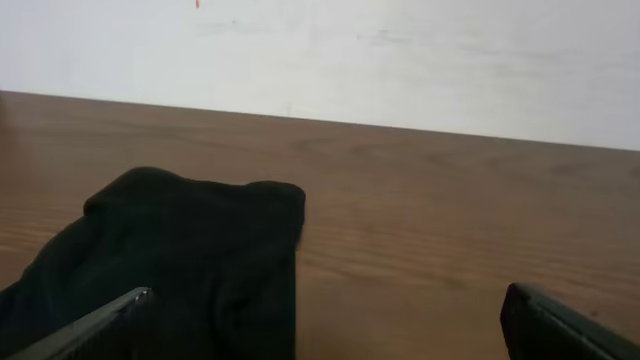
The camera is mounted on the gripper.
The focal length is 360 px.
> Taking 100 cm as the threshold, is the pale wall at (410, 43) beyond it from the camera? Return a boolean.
false
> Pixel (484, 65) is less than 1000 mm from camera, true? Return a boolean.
true
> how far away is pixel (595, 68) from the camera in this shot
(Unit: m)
approx. 0.545 m
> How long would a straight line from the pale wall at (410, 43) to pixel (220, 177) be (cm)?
approx. 34.3 cm
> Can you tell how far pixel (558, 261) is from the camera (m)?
approx. 0.362 m
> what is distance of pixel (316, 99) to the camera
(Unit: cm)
approx. 59.6 cm
